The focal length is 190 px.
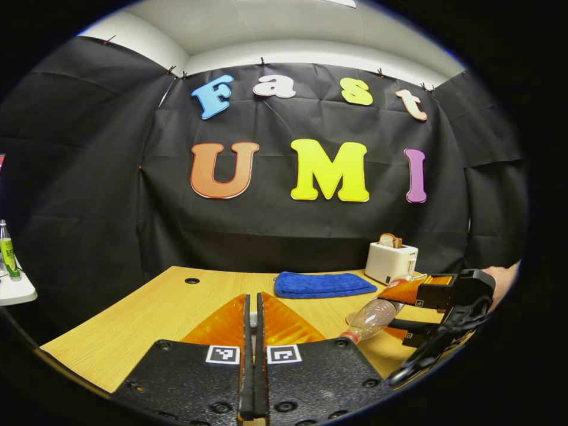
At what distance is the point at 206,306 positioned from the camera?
384 mm

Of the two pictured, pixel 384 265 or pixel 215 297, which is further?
pixel 384 265

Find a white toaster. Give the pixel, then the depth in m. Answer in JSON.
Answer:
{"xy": [390, 262], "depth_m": 0.570}

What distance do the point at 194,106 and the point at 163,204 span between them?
0.617 m

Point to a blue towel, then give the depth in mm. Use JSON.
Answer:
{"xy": [323, 284], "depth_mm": 541}

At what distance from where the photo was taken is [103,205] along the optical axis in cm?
47.1

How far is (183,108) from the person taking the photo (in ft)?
2.486

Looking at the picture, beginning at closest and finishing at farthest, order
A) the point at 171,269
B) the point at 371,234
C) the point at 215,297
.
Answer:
the point at 215,297 < the point at 171,269 < the point at 371,234

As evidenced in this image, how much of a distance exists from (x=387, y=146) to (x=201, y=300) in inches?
39.87

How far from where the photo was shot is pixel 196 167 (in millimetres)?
724

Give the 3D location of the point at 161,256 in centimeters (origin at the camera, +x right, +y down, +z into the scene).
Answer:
(-52.9, 21.9, 68.3)

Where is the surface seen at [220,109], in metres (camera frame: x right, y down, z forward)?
(-0.291, -0.591, 0.776)

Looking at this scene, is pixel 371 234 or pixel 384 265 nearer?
pixel 384 265

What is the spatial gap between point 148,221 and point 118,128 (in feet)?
1.687

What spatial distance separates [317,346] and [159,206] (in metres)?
0.840

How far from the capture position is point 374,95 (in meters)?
0.777

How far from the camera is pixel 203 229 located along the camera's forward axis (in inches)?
27.04

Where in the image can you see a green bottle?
[7,250]

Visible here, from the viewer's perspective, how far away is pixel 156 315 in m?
0.283

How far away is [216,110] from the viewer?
30.49 inches
